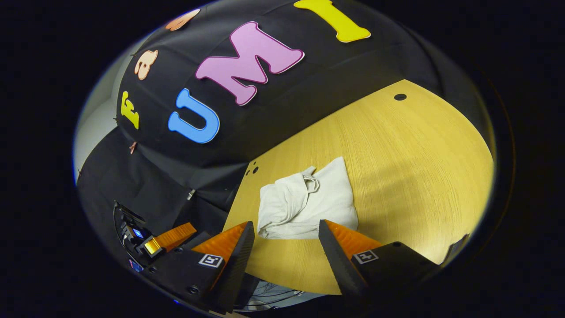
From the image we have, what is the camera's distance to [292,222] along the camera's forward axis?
1.203 feet

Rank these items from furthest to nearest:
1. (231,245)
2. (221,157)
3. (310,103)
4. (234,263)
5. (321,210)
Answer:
(221,157) > (310,103) > (321,210) > (231,245) > (234,263)

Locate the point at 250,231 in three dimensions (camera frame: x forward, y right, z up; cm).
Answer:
(13.2, -3.5, -8.3)

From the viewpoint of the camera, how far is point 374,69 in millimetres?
383

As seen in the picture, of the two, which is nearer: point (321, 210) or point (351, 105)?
point (321, 210)

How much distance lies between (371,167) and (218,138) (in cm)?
77.3

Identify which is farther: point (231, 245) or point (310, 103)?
point (310, 103)

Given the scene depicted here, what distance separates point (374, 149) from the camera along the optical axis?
0.35 meters

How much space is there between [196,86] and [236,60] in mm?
238

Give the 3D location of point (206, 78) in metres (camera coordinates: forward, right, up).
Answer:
(0.452, -0.336, 0.417)

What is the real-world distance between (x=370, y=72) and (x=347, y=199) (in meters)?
0.59

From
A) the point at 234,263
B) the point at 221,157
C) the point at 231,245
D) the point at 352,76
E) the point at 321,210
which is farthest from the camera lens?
the point at 221,157

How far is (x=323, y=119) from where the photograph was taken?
66.8cm

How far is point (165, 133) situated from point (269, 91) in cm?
72.7

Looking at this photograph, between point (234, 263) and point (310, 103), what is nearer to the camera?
point (234, 263)

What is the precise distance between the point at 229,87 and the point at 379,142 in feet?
2.04

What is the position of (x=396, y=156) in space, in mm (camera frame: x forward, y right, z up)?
(276, 286, 17)

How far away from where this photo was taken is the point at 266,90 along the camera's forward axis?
546 mm

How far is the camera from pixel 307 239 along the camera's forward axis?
12.53 inches

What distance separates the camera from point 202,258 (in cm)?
6.1

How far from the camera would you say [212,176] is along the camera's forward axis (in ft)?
3.21

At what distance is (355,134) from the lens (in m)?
0.44

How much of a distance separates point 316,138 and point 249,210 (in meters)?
0.49
